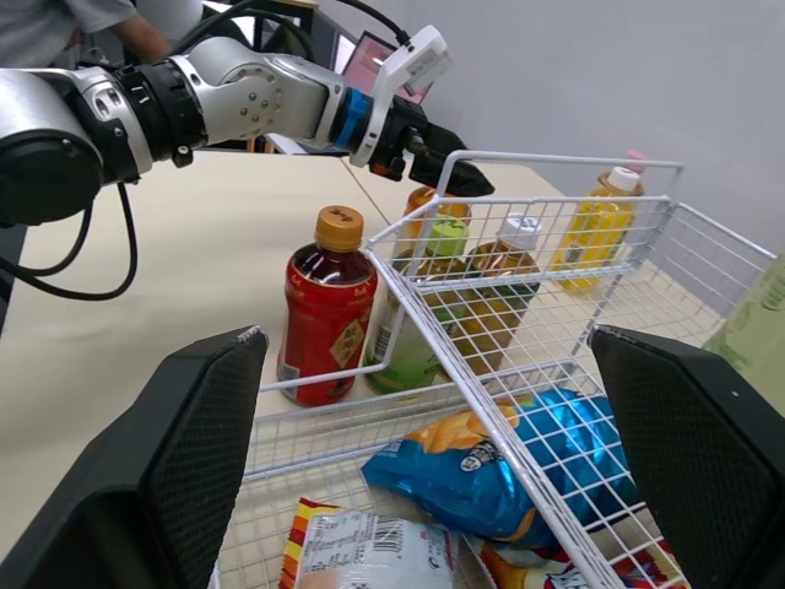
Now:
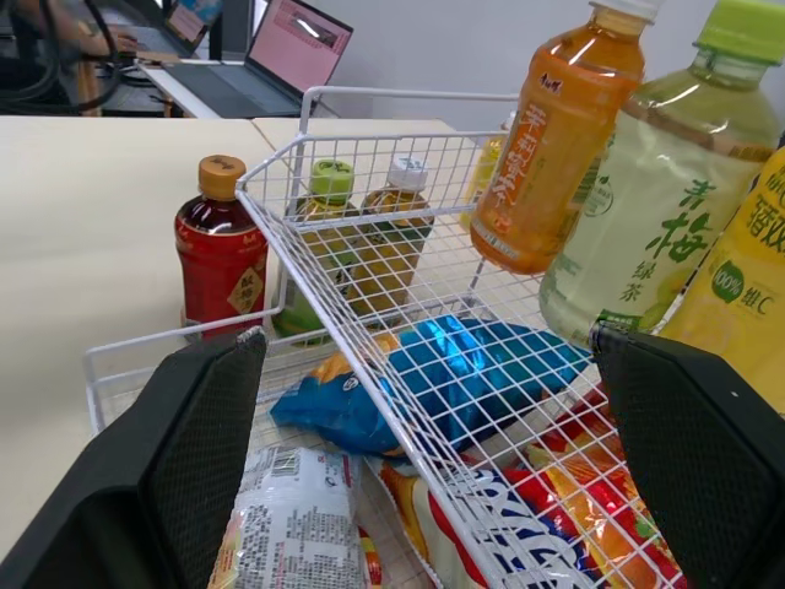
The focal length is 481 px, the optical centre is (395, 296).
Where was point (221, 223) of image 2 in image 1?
[331, 273]
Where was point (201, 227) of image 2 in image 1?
[313, 277]
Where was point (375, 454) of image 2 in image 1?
[479, 536]
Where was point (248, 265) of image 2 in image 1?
[354, 317]
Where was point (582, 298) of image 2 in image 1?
hidden
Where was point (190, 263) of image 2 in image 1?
[298, 311]
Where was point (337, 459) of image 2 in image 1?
[439, 536]
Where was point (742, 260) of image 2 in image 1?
out of view
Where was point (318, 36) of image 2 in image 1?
hidden
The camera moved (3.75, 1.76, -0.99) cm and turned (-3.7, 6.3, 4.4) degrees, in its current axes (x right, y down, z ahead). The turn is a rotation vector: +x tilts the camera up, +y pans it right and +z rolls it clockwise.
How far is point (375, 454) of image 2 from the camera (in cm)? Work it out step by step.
In image 1: (479, 536)
Lens distortion: small
With the camera's turn undone = (479, 536) rotated by (3.7, -6.3, -4.4) degrees = (440, 490)
Disparity in x = 440 - 375 = 65 px
Pixels from centre = 440 - 395 = 45 px
Depth = (focal length * move right - pixels from centre * move ahead) / disparity = (481 * 3.75 - 45 * (-0.99)) / 65 = (1803.75 - (-44.55)) / 65 = 1848.3 / 65 = 28.4 cm
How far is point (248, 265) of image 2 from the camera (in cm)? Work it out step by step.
In image 1: (354, 317)
Lens distortion: small
With the camera's turn undone = (354, 317) rotated by (3.7, -6.3, -4.4) degrees = (301, 291)
Disparity in x = 301 - 248 = 53 px
Pixels from centre = 301 - 395 = -94 px
Depth = (focal length * move right - pixels from centre * move ahead) / disparity = (481 * 3.75 - (-94) * (-0.99)) / 53 = (1803.75 - 93.06) / 53 = 1710.69 / 53 = 32.3 cm
